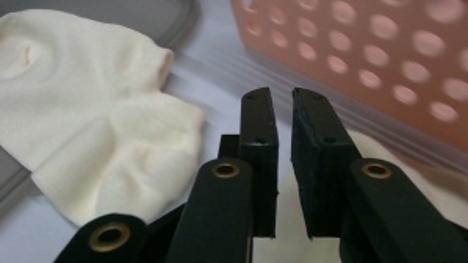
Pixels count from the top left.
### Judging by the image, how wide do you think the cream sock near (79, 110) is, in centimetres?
Maybe 8.0cm.

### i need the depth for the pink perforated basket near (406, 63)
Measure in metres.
The pink perforated basket near (406, 63) sits about 0.120m away.

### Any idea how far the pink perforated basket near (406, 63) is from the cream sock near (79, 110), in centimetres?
That's roughly 14.1cm.

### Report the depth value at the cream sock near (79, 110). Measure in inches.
It's roughly 6.2in from the lens.

